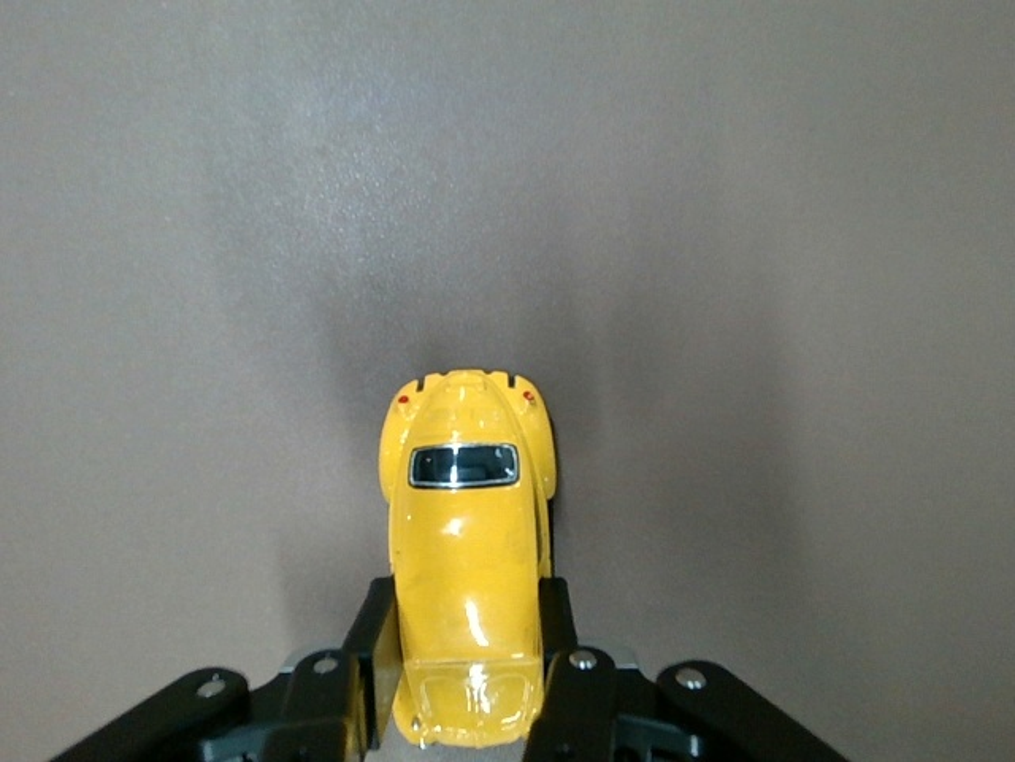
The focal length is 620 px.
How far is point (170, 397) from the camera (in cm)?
17.2
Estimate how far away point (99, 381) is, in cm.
17.0
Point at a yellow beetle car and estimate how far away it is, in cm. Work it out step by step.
Pixel: (467, 467)
Opposite edges: (390, 558), (549, 558)
Size in the image = 549 - 390 = 159 px
Physical size ≈ 3.9 cm
Distance from the camera = focal length * physical size / size in the image = 620 * 3.9 / 159 = 15.2 cm
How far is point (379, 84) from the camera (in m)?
0.166
